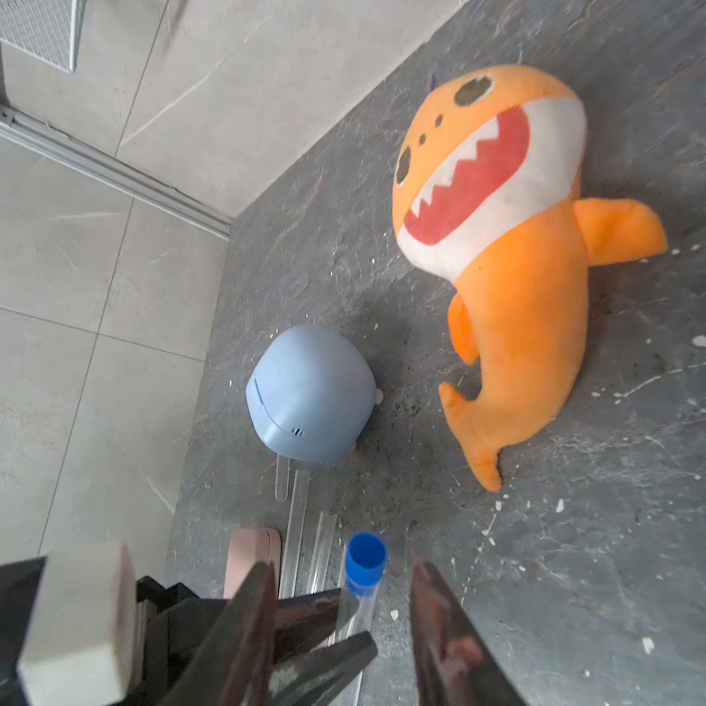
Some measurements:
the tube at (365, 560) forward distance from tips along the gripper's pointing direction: 3.8 cm.
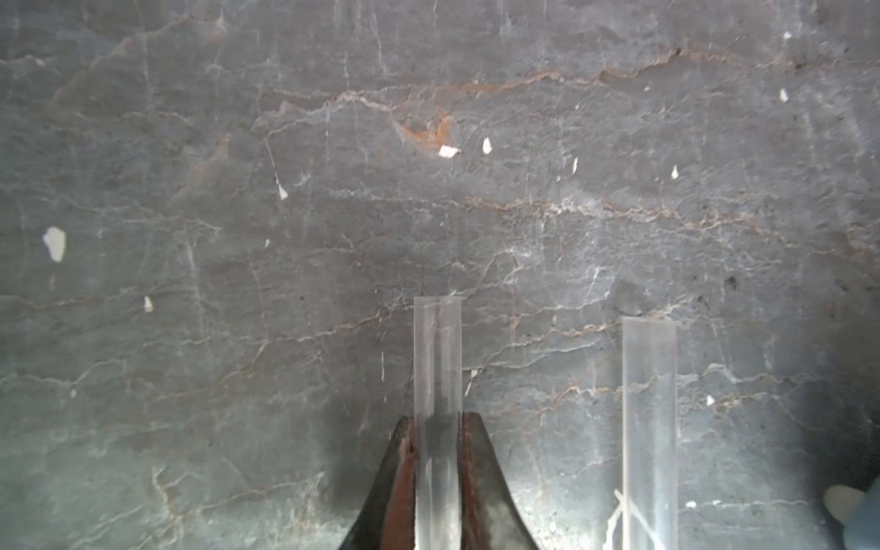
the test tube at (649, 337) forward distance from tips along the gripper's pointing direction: 2.3 cm.
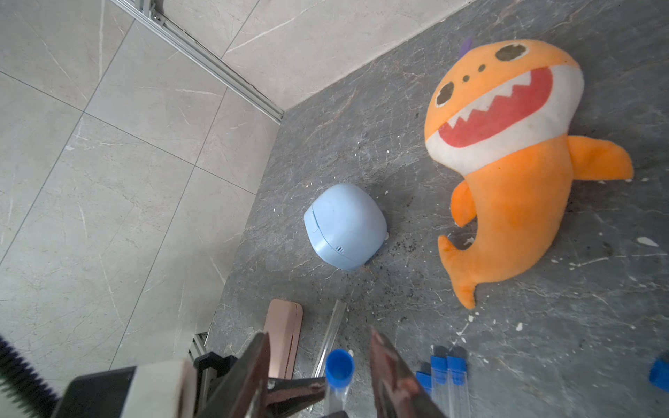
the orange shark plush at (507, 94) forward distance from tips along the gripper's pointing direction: 14.5 cm.
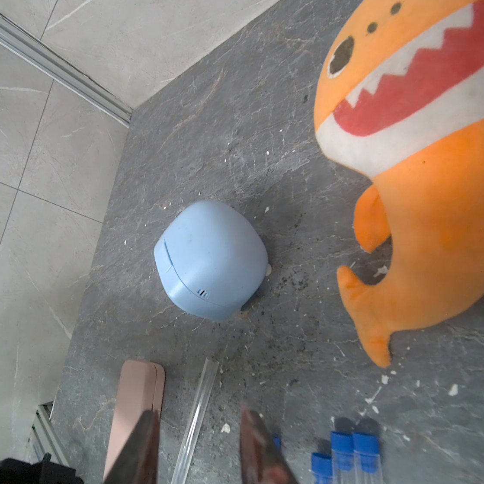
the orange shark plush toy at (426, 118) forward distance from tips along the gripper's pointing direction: 10.7 cm.
